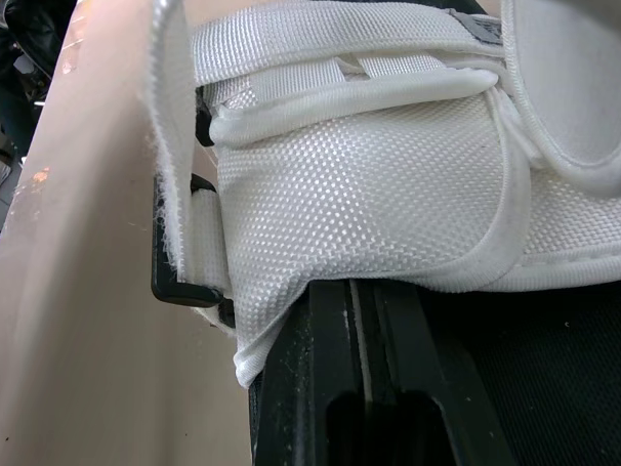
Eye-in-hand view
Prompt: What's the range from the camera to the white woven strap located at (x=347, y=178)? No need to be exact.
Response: roughly 8 centimetres

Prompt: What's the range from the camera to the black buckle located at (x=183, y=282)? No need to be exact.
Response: roughly 8 centimetres

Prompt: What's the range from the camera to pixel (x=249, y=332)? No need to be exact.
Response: roughly 8 centimetres

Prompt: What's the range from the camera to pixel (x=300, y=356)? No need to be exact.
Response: roughly 6 centimetres

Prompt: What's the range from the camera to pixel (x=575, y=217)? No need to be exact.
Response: roughly 8 centimetres

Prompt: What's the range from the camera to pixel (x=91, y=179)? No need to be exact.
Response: roughly 26 centimetres

